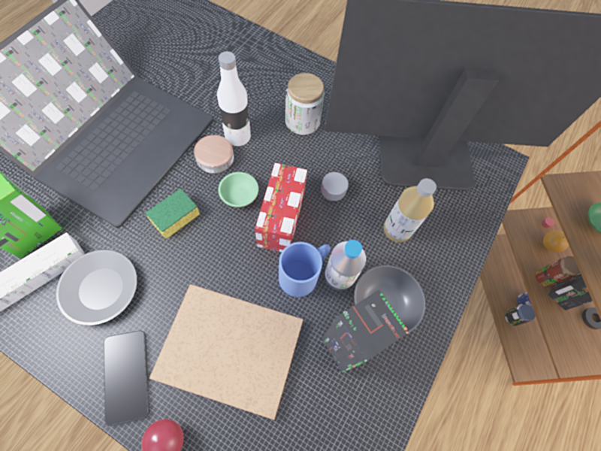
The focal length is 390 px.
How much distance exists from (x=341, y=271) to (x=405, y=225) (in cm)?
17.5

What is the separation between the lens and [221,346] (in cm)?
70.2

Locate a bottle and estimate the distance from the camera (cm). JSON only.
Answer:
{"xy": [410, 211], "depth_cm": 71.8}

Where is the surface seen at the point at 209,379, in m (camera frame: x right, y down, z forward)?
(-0.159, 0.270, 0.679)

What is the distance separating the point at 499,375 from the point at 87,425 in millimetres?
1513

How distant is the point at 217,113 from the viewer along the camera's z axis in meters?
0.953

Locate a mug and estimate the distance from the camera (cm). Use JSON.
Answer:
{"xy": [300, 267], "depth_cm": 79.3}

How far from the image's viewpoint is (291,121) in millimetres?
908

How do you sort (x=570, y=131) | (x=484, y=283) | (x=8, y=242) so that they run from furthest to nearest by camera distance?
(x=570, y=131) > (x=484, y=283) > (x=8, y=242)

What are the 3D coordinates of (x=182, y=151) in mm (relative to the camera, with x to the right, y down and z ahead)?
(-270, -170, 886)

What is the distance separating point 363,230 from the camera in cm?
84.2

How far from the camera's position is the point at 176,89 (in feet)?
3.202

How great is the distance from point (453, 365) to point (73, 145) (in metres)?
1.457

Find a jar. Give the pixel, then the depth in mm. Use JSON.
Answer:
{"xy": [304, 103], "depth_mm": 841}

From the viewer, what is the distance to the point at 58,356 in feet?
2.295

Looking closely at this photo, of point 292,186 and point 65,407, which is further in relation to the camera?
point 65,407

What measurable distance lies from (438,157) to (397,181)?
0.104m

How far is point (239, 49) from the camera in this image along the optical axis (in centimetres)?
104.7

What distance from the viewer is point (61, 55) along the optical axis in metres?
0.829

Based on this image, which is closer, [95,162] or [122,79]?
[95,162]
